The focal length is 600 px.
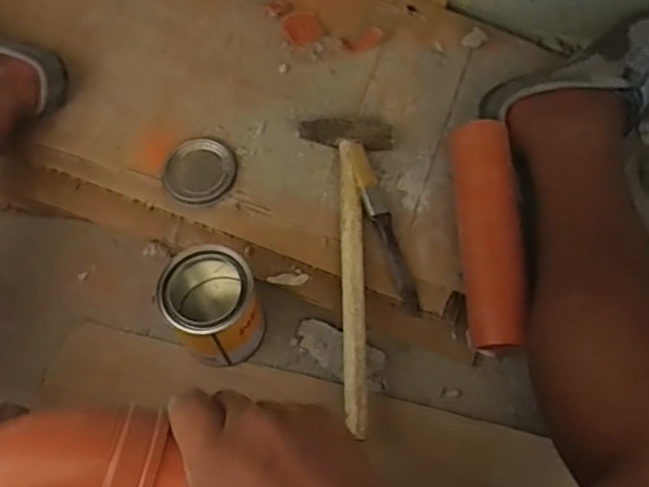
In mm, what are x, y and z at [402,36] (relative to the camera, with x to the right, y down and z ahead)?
(89, -237, 691)

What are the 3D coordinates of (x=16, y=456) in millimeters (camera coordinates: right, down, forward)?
(-149, 103, 289)

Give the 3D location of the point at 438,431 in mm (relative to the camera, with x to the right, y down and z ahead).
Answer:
(96, 159, 512)

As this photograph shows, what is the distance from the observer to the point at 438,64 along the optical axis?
26.81 inches

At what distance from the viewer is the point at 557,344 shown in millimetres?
472

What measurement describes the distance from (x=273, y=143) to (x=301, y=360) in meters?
0.227

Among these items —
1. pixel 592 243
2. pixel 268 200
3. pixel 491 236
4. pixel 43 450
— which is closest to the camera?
pixel 43 450

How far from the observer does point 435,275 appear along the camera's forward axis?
590 millimetres

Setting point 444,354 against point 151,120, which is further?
point 151,120

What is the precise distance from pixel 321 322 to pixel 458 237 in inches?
6.18

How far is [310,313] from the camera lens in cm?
59.5

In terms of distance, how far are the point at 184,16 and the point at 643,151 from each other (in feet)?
1.752

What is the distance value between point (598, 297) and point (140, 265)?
430 mm

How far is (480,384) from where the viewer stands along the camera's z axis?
0.567 meters

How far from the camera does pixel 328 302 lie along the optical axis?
588 mm

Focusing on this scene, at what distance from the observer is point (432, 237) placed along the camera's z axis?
0.599 m

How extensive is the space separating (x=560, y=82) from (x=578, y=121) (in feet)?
0.154

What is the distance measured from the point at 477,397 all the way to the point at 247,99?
1.272 ft

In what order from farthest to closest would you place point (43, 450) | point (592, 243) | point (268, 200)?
point (268, 200) → point (592, 243) → point (43, 450)

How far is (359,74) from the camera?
66.9cm

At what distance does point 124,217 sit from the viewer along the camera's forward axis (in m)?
0.632

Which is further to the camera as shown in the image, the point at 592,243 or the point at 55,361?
the point at 55,361

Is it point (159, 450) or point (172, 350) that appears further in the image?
point (172, 350)
